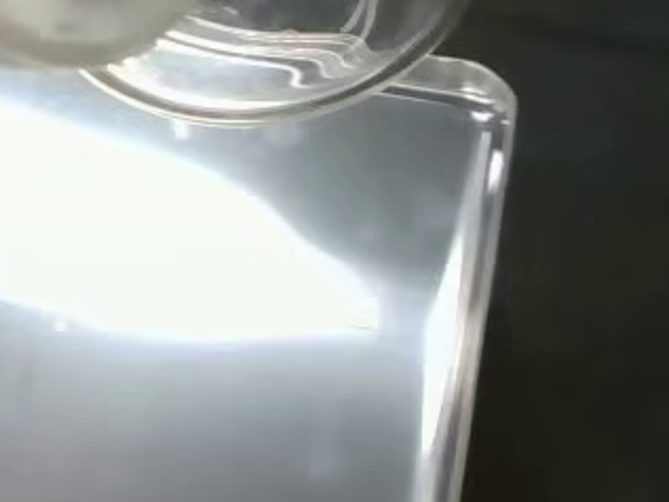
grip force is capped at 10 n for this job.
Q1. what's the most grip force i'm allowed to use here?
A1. you can use up to 10 n of grip force.

Q2. Depth to the spot at (402, 317), please. Use cm.
A2. 29.0 cm.

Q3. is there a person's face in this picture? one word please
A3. no

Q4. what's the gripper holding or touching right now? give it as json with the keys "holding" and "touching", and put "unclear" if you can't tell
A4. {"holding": "unclear", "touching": "unclear"}

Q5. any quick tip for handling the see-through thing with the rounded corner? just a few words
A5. grip gently, avoid scratching it

Q6. Depth-wise, which is further back, the spot at (330, 340) or the spot at (581, 224)?
A6. The spot at (581, 224).

Q7. For this image, determine the depth of the spot at (81, 359). Use cm.
A7. 28.3 cm.

